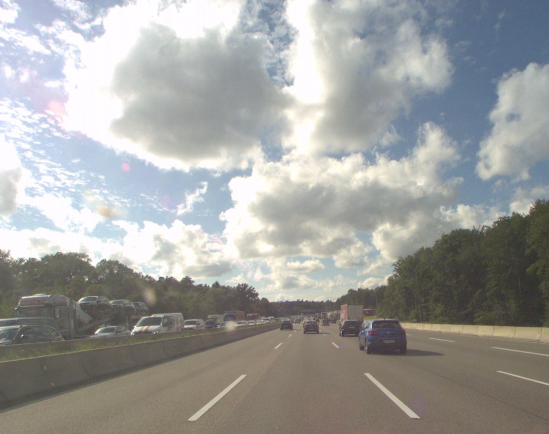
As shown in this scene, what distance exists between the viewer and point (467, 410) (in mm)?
6713

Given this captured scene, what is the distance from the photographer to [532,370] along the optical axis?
1163cm

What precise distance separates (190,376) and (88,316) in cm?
2524

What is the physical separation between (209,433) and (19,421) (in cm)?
346

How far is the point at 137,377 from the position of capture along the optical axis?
1259cm

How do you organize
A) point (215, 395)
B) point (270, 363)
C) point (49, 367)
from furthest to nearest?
1. point (270, 363)
2. point (49, 367)
3. point (215, 395)

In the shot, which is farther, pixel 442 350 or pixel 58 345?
pixel 442 350

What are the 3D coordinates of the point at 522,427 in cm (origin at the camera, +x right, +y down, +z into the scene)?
(339, 279, 551)

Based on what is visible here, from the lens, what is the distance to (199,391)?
9.41 metres

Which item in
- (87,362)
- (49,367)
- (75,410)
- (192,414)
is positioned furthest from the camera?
(87,362)

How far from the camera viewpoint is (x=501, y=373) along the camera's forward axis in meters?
11.2

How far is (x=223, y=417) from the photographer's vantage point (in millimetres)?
6760

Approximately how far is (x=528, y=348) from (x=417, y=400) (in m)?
15.2

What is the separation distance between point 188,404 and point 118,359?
754 cm

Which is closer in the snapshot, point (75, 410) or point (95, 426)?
point (95, 426)

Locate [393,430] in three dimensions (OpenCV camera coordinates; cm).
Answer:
(161, 283, 560)

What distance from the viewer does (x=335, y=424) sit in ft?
19.8

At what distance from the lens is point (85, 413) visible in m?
7.41

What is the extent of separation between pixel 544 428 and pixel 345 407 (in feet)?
10.2

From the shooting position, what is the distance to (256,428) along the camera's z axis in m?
5.93

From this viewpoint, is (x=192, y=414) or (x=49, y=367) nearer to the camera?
(x=192, y=414)

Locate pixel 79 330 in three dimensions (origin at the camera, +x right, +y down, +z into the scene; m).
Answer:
(-13.90, 8.05, 32.20)

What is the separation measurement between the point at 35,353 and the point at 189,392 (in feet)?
14.2
